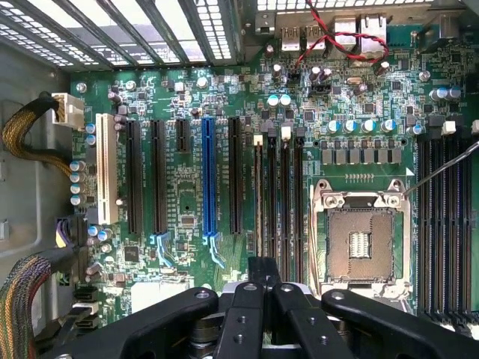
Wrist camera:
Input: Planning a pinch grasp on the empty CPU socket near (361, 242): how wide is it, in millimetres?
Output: 48 millimetres
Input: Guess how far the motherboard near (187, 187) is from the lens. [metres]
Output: 0.238 metres
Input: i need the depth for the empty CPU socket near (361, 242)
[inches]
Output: 9.0 inches
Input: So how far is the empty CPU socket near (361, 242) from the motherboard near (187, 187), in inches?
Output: 5.6 inches
